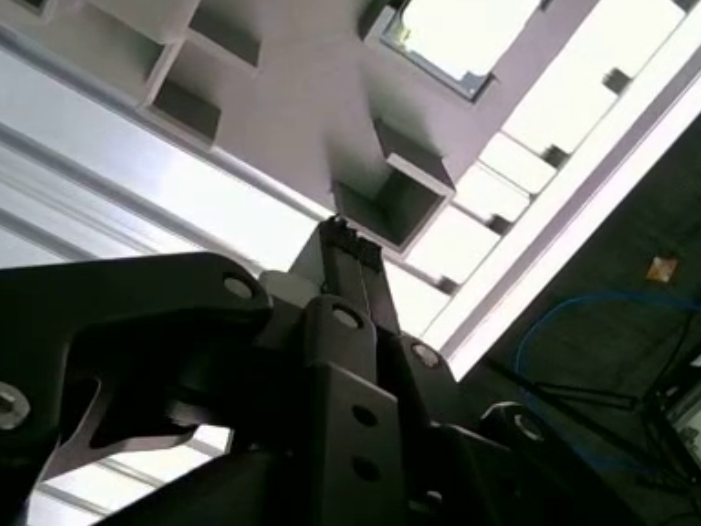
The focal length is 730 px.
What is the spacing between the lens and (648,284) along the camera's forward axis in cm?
139.4

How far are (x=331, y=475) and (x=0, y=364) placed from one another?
0.040 metres

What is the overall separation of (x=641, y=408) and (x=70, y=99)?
4.366ft

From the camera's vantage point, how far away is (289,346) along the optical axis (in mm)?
119

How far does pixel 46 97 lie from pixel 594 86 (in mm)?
237

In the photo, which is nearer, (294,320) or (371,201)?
(294,320)

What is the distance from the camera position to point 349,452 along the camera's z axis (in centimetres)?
8.7

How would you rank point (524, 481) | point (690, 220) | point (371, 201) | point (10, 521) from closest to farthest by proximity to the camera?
point (10, 521)
point (524, 481)
point (371, 201)
point (690, 220)

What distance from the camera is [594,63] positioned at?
0.325 metres

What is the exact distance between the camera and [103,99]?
308 mm

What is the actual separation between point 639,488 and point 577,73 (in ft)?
4.839

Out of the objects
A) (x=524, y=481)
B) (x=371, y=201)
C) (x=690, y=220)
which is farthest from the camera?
(x=690, y=220)

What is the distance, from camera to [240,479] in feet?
0.274

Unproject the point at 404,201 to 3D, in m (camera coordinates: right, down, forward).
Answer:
(0.023, -0.026, 0.325)

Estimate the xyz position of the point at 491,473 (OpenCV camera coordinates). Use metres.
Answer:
(0.019, 0.028, 0.097)

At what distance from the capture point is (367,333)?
129mm

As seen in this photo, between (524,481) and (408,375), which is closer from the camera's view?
(524,481)

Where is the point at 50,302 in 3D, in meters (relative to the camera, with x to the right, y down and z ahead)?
(-0.040, 0.005, 0.092)

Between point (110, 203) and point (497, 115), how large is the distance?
0.586ft

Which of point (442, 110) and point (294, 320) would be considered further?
point (442, 110)

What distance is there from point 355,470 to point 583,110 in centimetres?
28.2

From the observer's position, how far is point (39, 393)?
0.077 metres

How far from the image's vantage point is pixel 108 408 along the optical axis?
0.106 metres
